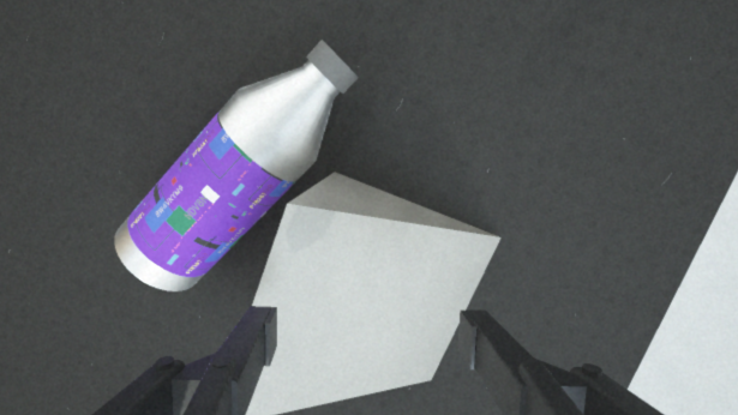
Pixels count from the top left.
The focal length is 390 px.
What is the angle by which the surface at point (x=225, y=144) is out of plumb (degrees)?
75
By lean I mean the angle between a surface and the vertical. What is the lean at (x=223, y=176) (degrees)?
83
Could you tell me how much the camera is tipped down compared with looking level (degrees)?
77
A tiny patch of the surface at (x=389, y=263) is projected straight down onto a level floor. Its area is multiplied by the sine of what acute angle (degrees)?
47
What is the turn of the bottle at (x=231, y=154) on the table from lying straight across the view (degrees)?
44
